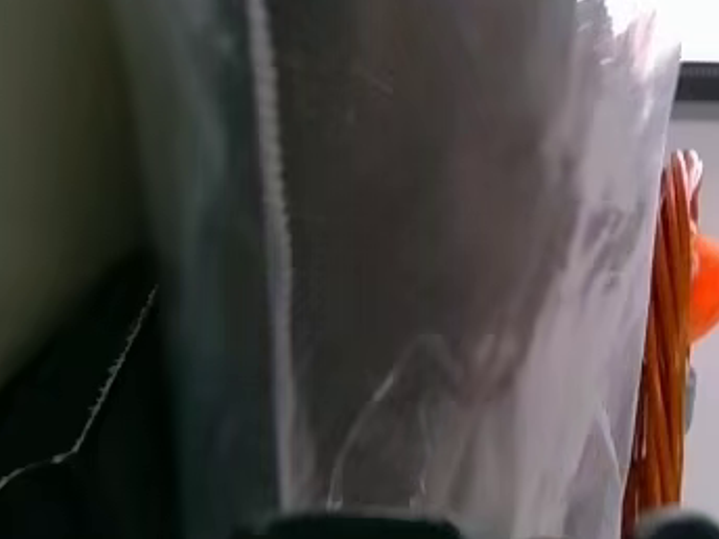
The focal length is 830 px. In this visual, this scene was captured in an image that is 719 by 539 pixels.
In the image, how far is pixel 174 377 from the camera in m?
0.080

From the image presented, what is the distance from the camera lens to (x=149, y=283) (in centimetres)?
8.0

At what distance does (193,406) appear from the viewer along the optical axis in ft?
0.264

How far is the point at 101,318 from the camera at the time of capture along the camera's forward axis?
7.7cm

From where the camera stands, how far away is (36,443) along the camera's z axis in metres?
0.068
